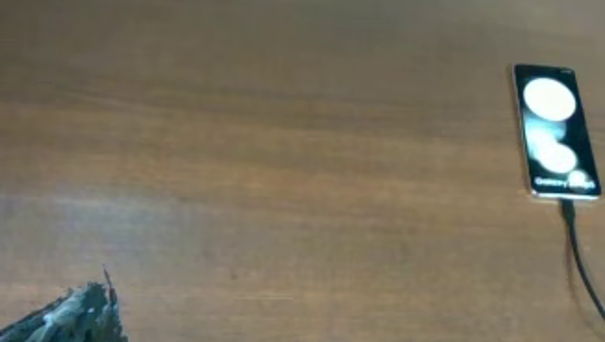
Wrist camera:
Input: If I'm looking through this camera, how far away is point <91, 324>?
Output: 3.8 in
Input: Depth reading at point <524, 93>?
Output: 23.9 in
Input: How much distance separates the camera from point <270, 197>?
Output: 21.5 in
